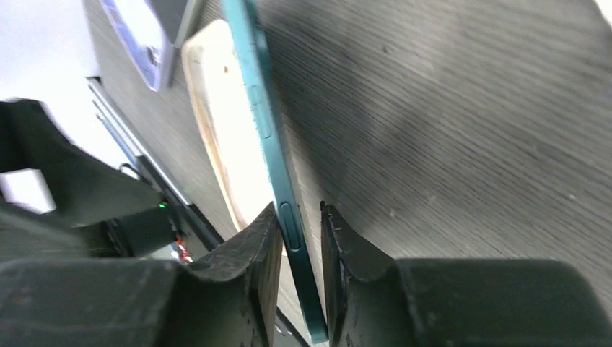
The depth of the phone near (253, 87) is 11.3 centimeters.
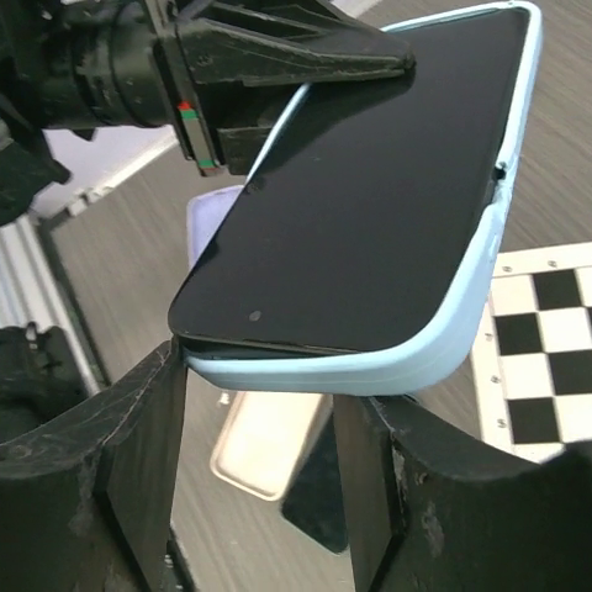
The depth of the black-screened phone near (361, 199) is 13.5 centimeters.
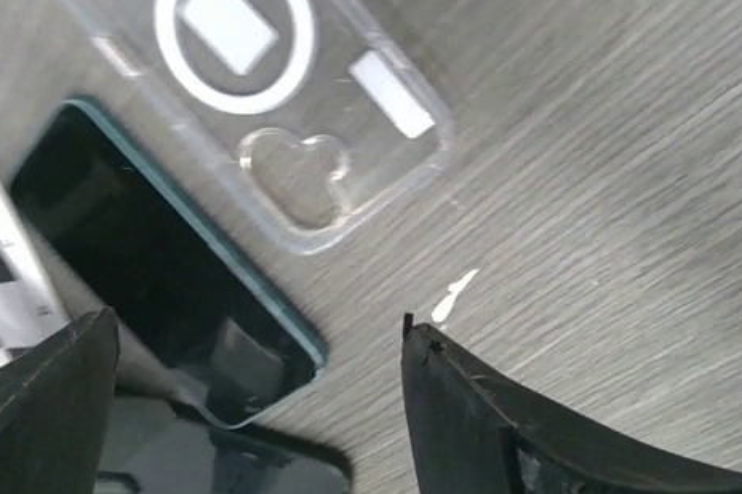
The depth of the phone case near (235, 29) is 22.8 centimeters.
